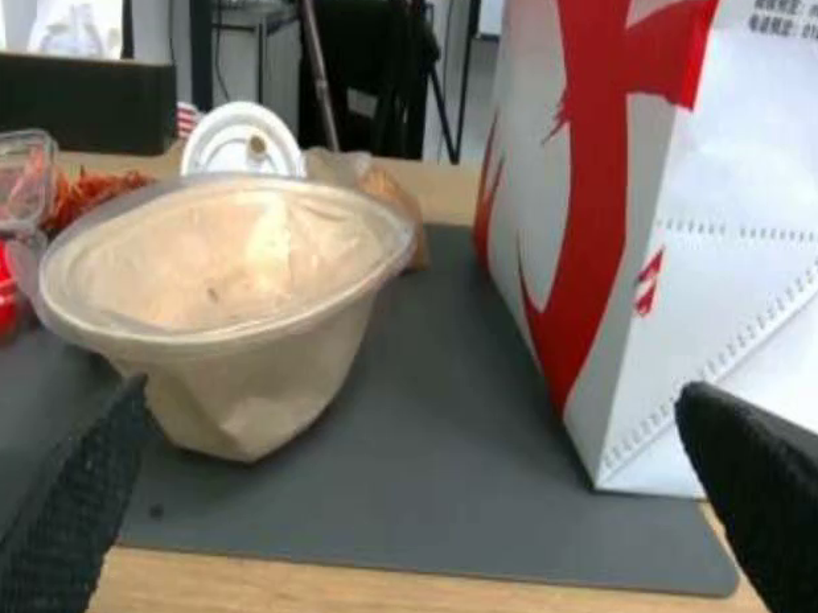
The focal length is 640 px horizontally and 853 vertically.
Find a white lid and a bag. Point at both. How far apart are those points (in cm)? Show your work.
White lid: pixel (242, 136), depth ≈ 44.6 cm
Bag: pixel (735, 165), depth ≈ 23.9 cm
Offset in the image plane ≈ 23.0 cm
Depth offset = 44.6 - 23.9 = 20.7 cm
Straight-line distance = sqrt(offset in the image plane^2 + depth offset^2) = sqrt(23.0^2 + 20.7^2) = 30.9 cm
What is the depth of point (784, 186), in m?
0.243
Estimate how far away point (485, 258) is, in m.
0.500
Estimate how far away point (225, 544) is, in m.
0.244
